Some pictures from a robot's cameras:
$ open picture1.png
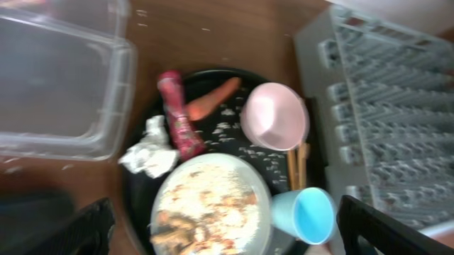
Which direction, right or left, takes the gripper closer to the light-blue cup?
right
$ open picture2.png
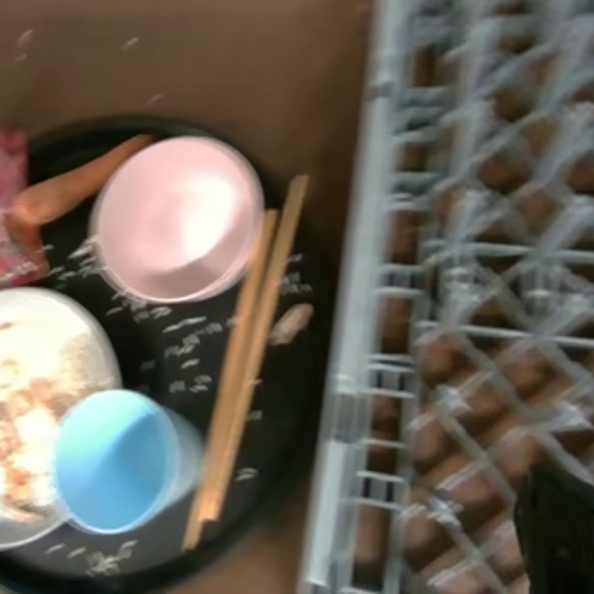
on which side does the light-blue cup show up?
left
